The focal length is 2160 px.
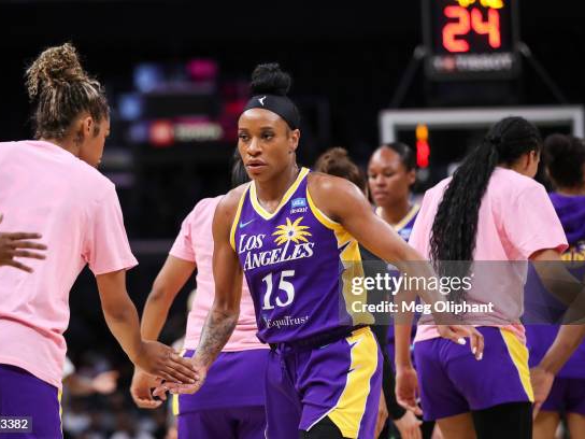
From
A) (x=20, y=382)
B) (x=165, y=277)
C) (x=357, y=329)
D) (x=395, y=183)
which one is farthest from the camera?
(x=395, y=183)

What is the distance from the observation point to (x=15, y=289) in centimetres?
772

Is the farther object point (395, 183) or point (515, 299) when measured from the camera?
point (395, 183)

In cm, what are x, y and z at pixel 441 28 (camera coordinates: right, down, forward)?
(136, -174, 1974)

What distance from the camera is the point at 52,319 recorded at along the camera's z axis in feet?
25.8

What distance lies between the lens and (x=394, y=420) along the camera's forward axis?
11980mm

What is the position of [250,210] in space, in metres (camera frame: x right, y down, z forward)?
(-0.18, -0.04, 9.29)

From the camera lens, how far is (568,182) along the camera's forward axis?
12.4 m

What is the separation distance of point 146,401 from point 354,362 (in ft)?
8.74

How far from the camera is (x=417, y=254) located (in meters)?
8.71

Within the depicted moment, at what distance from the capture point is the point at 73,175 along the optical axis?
8050 mm

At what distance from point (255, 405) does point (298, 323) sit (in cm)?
137

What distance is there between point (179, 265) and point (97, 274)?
9.89 feet

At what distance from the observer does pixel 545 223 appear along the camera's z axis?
10007 mm

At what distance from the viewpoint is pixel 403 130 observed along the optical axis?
2384 cm

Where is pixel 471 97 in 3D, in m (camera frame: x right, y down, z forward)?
(1.72, -1.17, 20.73)

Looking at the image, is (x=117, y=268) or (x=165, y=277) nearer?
(x=117, y=268)

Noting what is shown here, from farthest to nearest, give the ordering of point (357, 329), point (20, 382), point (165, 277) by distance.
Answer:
point (165, 277)
point (357, 329)
point (20, 382)

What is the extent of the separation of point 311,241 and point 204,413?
5.35 ft

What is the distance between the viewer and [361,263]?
940cm

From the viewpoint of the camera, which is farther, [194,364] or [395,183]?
[395,183]

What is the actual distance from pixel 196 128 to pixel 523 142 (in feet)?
59.5

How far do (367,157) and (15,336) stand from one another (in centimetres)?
2523
